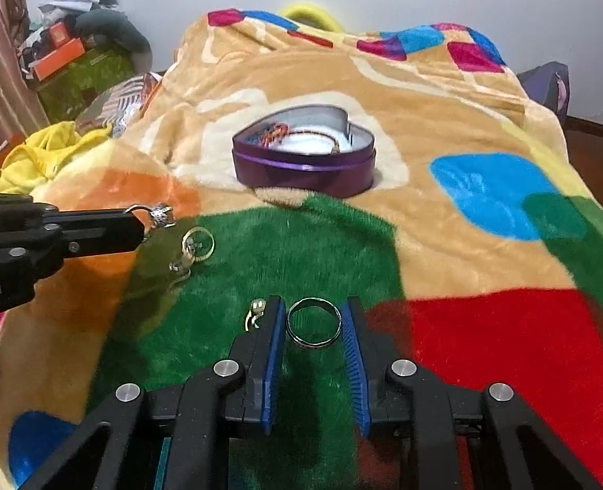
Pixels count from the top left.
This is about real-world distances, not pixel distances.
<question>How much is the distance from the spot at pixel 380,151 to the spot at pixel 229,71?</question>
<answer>About 25.7 cm.</answer>
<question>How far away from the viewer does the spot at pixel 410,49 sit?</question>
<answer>About 58.7 cm.</answer>
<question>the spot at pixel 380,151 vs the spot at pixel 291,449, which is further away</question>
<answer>The spot at pixel 380,151.</answer>
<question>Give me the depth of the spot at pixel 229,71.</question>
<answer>About 37.6 cm.</answer>
